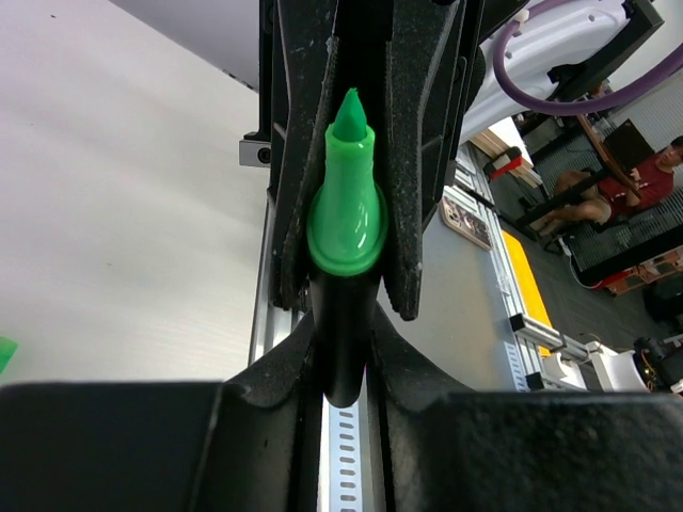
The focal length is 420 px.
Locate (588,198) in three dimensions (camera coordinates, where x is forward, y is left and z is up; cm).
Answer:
(342.0, -198.4, 48.4)

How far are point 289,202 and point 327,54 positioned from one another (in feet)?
0.129

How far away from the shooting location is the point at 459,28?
12.1cm

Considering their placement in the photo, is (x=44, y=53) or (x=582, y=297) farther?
(x=582, y=297)

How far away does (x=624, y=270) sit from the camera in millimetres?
3933

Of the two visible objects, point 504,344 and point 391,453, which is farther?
point 504,344

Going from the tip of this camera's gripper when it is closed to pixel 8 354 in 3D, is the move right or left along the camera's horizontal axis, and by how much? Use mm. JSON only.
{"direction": "left", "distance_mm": 220}

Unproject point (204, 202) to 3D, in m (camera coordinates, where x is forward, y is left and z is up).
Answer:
(0.452, 0.155, 0.060)

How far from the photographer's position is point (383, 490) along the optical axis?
0.234 ft

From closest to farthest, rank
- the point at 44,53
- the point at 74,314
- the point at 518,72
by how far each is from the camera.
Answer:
the point at 74,314, the point at 518,72, the point at 44,53

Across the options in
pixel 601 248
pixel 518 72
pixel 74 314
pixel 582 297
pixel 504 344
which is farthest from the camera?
pixel 601 248

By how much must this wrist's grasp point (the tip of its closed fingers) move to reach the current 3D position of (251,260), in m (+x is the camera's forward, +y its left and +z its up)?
(0.305, 0.103, 0.015)

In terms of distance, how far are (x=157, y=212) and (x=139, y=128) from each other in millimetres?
107

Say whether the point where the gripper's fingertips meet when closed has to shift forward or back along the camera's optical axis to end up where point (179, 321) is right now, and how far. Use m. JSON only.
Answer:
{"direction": "forward", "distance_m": 0.219}

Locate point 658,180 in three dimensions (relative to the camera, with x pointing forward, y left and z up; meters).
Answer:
(3.037, -2.284, 0.565)

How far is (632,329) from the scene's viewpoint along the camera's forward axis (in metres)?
4.281

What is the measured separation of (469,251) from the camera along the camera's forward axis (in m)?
0.807

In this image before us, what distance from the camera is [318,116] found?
86mm

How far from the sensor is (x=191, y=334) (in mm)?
370

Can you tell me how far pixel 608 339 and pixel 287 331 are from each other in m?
4.018

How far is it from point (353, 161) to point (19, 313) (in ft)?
1.084

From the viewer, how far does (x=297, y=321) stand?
1.489 ft

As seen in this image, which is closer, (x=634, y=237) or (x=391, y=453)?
(x=391, y=453)

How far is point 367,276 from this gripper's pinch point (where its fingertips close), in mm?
75

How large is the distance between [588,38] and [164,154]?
16.43 inches

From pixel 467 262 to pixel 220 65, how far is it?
0.537 m

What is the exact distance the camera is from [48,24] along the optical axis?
435mm
